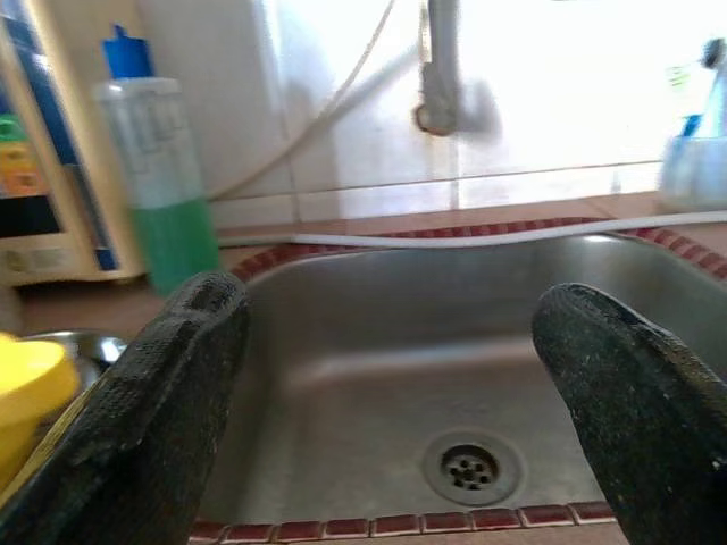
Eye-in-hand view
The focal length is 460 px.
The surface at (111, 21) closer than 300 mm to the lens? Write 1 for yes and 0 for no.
0
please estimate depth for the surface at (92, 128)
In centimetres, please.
Approx. 32.2 cm.
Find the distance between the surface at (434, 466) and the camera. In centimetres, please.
Approx. 39.4 cm.
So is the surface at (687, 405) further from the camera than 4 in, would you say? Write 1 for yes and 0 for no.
0
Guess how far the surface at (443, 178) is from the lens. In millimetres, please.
Approx. 515 mm.
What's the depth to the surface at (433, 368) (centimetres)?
Approx. 49.1 cm.
